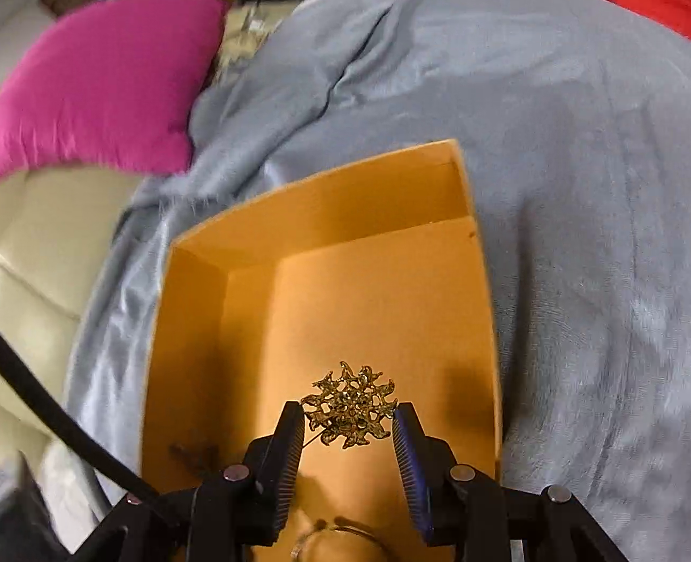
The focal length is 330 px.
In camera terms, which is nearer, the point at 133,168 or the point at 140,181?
the point at 133,168

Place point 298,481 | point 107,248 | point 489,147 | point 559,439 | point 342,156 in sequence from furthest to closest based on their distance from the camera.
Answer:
point 107,248 > point 342,156 > point 489,147 > point 298,481 > point 559,439

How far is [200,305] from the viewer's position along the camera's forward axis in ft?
0.753

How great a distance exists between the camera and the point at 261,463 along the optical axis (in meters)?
0.077

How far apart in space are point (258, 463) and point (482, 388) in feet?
0.353

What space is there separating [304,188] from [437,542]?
0.167m

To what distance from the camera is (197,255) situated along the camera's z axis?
9.08 inches

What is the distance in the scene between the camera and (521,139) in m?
0.208

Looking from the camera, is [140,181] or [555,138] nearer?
[555,138]

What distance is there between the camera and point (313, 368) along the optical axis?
0.185 meters

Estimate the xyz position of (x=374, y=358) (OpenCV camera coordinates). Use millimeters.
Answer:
(15, 41, 170)

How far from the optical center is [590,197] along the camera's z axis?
6.72 inches

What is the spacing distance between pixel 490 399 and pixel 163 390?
19.4 cm

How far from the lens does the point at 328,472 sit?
6.03 inches

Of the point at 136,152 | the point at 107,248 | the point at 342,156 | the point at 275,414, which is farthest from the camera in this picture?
the point at 107,248

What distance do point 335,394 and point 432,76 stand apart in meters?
0.354

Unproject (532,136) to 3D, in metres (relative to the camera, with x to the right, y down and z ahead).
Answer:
(0.141, -0.115, 0.206)

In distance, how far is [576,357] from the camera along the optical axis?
0.132 metres

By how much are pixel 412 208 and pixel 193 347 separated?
17.4 cm

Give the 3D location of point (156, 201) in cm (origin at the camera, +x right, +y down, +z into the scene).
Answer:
(-23.2, -10.6, 35.4)

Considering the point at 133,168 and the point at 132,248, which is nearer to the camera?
the point at 133,168

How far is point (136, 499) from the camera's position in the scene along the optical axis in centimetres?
5.5

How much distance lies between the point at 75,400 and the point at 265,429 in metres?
0.356
